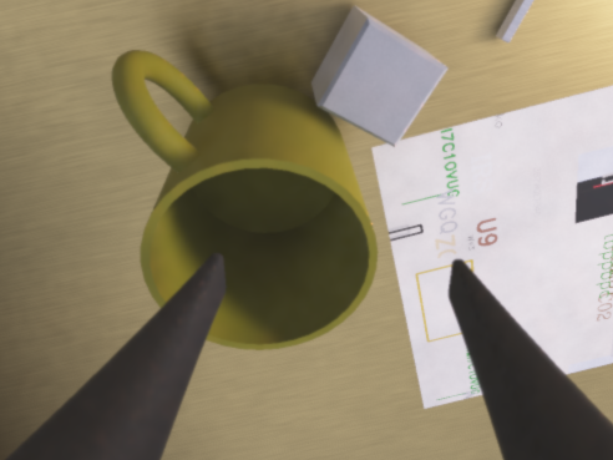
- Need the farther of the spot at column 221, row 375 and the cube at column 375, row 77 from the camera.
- the spot at column 221, row 375
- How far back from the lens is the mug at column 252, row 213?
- 24.5 cm
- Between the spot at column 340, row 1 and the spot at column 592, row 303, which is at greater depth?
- the spot at column 592, row 303
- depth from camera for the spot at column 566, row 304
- 29.9 cm
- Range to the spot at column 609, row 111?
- 23.0 cm
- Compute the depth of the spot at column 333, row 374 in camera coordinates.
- 31.9 cm
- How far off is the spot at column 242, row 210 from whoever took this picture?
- 24.4 cm
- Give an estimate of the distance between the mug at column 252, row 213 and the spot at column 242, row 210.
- 0.5 cm
